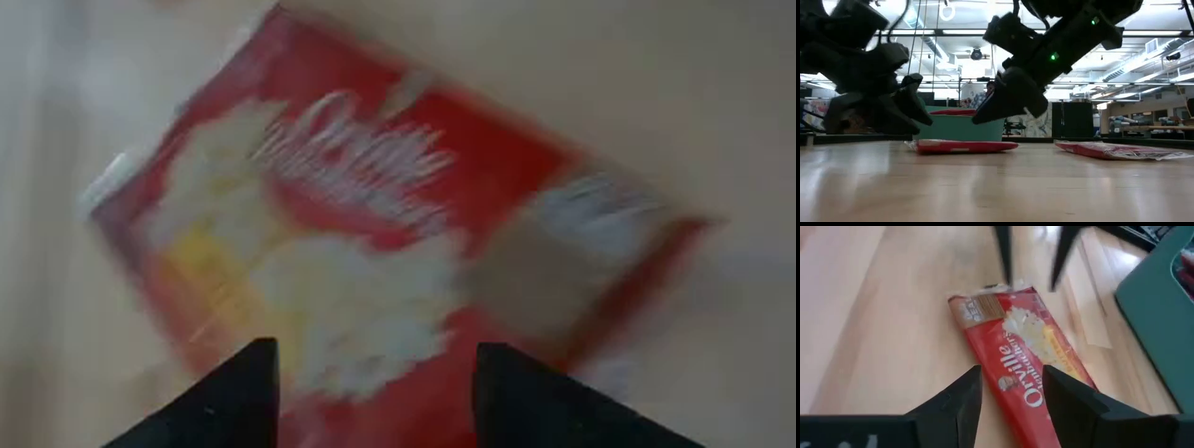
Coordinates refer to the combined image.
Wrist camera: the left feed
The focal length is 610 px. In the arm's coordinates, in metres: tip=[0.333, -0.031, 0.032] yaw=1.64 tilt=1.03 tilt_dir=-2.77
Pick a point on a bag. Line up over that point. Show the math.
Bag: at (382, 224)
Going straight down, the gripper lands at: (423, 406)
Error right in the picture ≈ -0.003 m
Error up in the picture ≈ 0.043 m
Picture right, in the arm's axes = (cos(yaw), sin(yaw)) = (cos(1.64), sin(1.64)) = (-0.069, 0.998)
Picture up, in the arm's axes = (-sin(yaw), cos(yaw)) = (-0.998, -0.069)
Move = error right × picture right + error up × picture up = -0.003 × (-0.069, 0.998) + 0.043 × (-0.998, -0.069) = (-0.043, -0.006) m
Goal = tip + move = (0.333, -0.031) + (-0.043, -0.006) = (0.290, -0.037) m
Length of the move = √((-0.043)² + (-0.006)²) = 0.043 m
Lined up already (within 0.02 m)? 0.043 ≥ 0.02, so no
